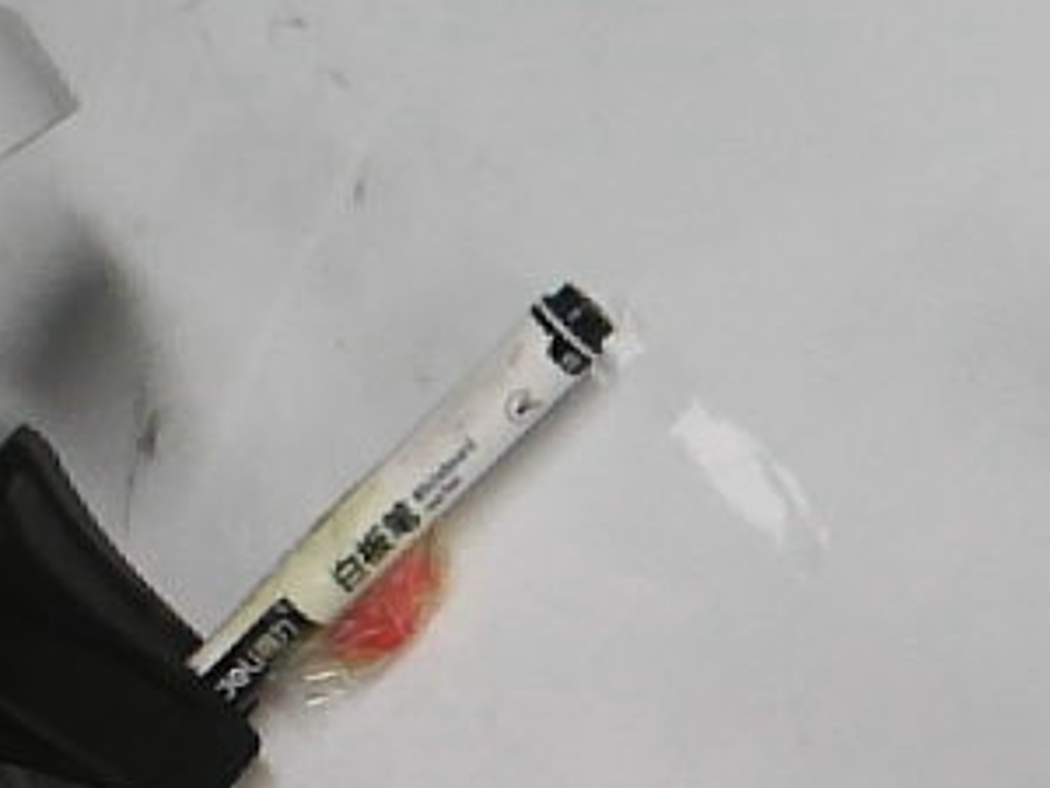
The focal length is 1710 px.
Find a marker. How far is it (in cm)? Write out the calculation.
Position in the image: (554, 348)
Endpoints: (215, 686), (596, 305)
Size in the image = sqrt((596 - 215)^2 + (686 - 305)^2) = 539 px
Actual size ≈ 10.3 cm
Depth = focal length * actual size / size in the image = 1710 * 10.3 / 539 = 32.7 cm
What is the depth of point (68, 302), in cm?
41.7
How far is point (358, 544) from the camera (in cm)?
31.7
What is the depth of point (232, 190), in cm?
39.4
